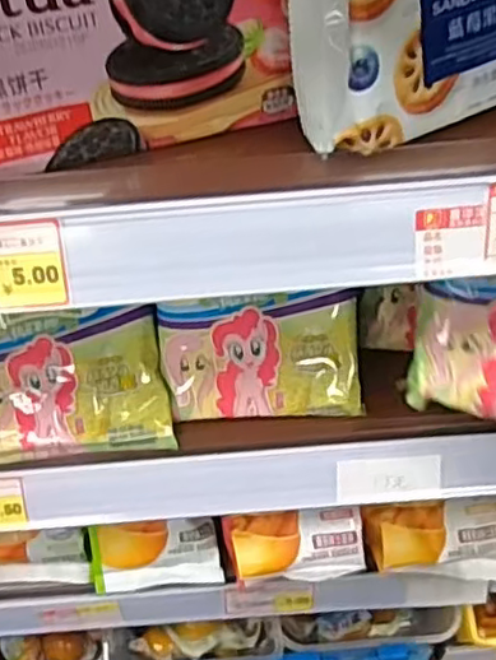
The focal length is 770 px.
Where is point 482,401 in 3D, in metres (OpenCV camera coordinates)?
(0.123, 0.038, 0.413)

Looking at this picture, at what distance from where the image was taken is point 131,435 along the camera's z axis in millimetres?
459

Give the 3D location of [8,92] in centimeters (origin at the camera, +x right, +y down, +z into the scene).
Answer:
(-9.5, -9.4, 30.0)

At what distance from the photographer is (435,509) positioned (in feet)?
1.843

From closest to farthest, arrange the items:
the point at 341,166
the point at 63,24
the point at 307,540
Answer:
the point at 63,24 < the point at 341,166 < the point at 307,540

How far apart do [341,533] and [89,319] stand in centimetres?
23.7

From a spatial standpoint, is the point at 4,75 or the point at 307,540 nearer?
the point at 4,75

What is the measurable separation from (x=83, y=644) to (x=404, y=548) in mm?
358

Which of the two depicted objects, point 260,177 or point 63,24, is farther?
point 260,177

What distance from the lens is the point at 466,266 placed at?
33.2 cm

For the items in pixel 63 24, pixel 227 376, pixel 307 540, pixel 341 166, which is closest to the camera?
pixel 63 24

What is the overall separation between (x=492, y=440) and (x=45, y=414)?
27.1 cm

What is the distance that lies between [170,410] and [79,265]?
0.165m

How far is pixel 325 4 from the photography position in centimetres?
29.9

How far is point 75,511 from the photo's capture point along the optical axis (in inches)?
18.65

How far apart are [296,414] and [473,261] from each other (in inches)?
6.99

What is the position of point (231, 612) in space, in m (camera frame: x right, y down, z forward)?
(-0.014, 0.222, 0.602)

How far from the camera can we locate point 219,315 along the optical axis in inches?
18.36

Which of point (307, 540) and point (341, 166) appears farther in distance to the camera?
point (307, 540)

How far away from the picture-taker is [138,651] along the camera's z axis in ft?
2.357

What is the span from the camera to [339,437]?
477 millimetres

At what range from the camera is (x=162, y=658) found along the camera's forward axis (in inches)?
28.29

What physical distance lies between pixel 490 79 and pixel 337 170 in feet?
0.252
